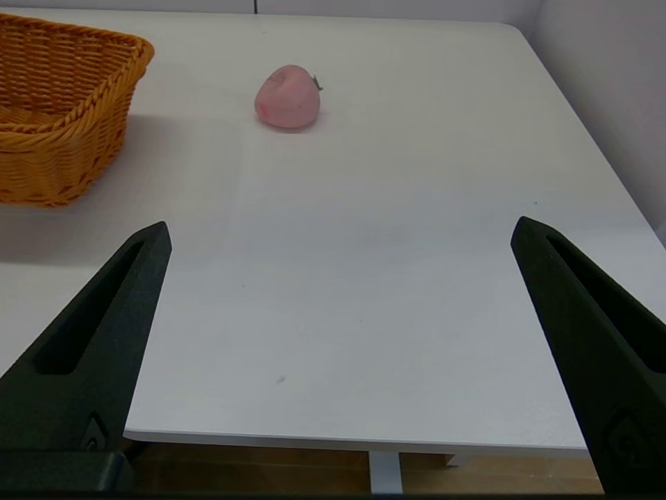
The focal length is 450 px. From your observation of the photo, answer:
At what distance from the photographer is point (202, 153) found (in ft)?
1.22

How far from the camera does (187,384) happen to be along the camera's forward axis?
235 millimetres

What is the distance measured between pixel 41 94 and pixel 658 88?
0.56 m

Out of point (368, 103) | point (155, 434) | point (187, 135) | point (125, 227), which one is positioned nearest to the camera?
point (155, 434)

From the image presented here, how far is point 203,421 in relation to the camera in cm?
22.4

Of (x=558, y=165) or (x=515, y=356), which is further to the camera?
(x=558, y=165)

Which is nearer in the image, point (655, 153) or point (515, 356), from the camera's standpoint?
point (515, 356)

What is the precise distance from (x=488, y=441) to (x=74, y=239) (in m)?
0.29

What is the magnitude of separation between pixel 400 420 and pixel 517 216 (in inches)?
8.30

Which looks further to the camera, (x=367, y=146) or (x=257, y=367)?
(x=367, y=146)

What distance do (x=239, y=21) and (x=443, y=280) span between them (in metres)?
0.45

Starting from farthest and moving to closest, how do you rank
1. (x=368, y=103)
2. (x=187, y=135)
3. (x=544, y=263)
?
(x=368, y=103) > (x=187, y=135) > (x=544, y=263)

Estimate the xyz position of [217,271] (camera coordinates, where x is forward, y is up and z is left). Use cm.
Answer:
(29.1, -1.5, 7.7)

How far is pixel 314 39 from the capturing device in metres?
0.56

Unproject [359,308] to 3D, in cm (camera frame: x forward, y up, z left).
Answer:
(29.1, -3.7, -1.5)

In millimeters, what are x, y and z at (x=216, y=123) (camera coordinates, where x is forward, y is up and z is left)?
(405, 117, 108)

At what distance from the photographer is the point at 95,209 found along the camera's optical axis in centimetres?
31.0

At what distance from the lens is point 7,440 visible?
5.5 centimetres

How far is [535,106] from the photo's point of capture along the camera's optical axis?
1.689ft

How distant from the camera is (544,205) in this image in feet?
1.30

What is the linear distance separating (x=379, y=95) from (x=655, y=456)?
446 mm

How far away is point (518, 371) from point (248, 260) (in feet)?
0.60

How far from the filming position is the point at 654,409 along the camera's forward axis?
82 millimetres
